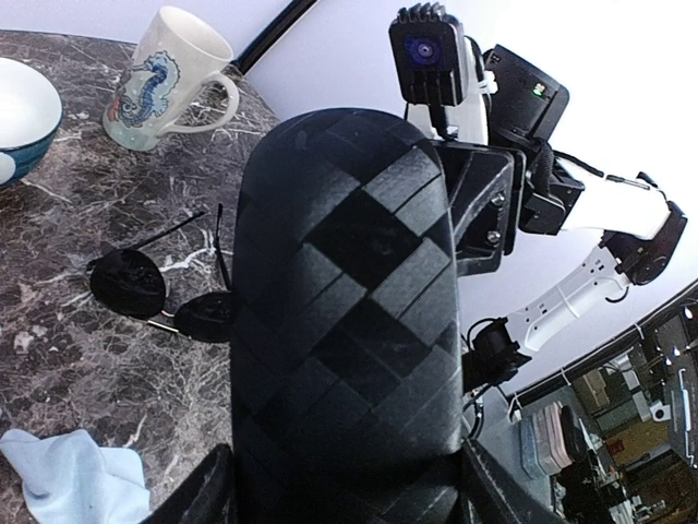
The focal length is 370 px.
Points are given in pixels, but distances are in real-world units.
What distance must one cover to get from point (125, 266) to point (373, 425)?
0.22m

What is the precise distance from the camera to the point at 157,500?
19.0 cm

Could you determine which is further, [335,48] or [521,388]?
[521,388]

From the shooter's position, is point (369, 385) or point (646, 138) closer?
point (369, 385)

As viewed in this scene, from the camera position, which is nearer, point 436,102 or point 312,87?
point 436,102

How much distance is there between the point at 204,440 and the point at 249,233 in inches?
8.63

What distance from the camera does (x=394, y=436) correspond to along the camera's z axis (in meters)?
0.08

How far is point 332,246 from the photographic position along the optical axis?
88 millimetres

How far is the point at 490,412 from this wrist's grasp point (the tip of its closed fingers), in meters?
0.70

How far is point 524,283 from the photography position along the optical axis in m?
0.72

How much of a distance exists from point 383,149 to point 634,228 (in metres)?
0.40

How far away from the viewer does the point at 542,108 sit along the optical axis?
0.23 meters

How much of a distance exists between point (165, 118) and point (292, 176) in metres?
0.32

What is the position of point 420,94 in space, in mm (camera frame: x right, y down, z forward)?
(43, -90, 183)

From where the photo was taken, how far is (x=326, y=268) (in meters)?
0.09

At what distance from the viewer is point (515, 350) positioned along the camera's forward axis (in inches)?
19.68

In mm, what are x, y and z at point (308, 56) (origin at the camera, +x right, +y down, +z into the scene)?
(-70, -455, 737)

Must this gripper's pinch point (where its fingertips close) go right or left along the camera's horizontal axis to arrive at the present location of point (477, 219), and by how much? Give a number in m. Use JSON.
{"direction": "right", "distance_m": 0.070}

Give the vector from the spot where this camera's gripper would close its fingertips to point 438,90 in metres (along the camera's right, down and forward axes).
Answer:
(0.049, -0.144, 0.084)

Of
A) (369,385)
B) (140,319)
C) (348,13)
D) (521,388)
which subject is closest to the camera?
(369,385)

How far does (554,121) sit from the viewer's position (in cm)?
24.8

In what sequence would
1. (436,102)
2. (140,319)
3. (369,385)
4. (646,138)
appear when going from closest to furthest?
(369,385), (436,102), (140,319), (646,138)

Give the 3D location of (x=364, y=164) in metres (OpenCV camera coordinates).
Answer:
(0.006, -0.025, 0.092)

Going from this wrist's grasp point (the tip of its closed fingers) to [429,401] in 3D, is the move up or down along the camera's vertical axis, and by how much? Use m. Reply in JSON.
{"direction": "up", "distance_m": 0.021}

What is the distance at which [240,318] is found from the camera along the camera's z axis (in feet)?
0.29

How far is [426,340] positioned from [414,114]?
171 millimetres

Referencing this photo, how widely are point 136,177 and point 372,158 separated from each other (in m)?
0.33
